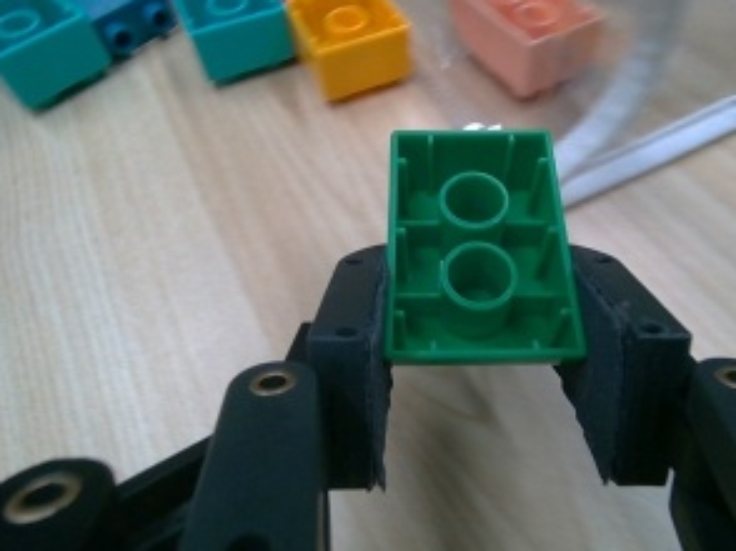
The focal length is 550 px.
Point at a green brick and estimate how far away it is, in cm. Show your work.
Location: (479, 184)
Opposite edges: (389, 246), (567, 246)
Apparent size = 567 - 389 = 178 px
Real size: about 3.0 cm
Depth = focal length * real size / apparent size = 550 * 3.0 / 178 = 9.3 cm
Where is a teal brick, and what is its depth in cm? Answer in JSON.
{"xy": [26, 31], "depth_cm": 17.0}
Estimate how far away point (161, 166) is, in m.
0.17
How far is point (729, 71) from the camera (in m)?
0.20
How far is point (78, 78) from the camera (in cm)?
18.3
